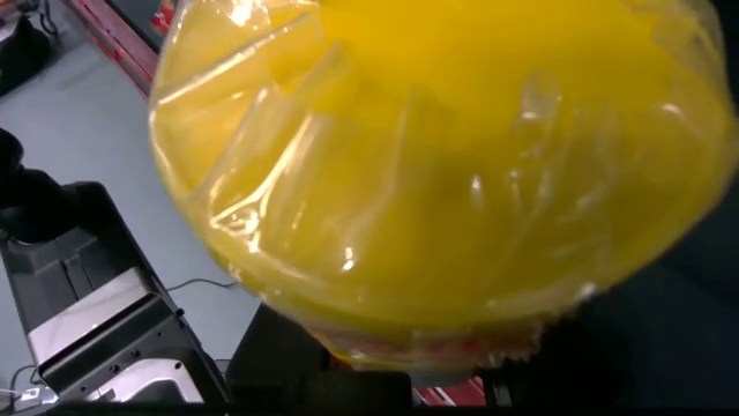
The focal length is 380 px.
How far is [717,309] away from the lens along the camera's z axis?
0.237 metres

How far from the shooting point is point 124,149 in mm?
1640

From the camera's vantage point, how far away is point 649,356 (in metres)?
0.231

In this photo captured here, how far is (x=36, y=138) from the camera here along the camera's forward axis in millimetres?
1805

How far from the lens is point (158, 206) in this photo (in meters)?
1.466

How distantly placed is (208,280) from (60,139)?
115.8 centimetres

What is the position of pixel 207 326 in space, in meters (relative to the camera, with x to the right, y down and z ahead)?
(-0.524, 0.376, 1.228)

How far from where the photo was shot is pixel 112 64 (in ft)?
6.367

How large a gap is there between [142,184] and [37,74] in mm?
1193

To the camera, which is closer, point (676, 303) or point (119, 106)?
point (676, 303)

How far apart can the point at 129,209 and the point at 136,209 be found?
0.114 feet

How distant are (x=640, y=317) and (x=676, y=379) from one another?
0.121ft

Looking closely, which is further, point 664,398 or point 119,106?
point 119,106

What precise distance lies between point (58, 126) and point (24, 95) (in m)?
0.415

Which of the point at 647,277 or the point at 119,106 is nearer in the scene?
the point at 647,277

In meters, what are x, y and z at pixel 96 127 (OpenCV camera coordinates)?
(-1.259, -0.381, 1.743)

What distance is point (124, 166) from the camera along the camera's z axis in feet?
5.229

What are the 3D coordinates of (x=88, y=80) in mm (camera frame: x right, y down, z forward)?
(-1433, -663, 1925)

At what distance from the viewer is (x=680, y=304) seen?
24.1cm

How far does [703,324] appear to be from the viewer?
0.768 ft
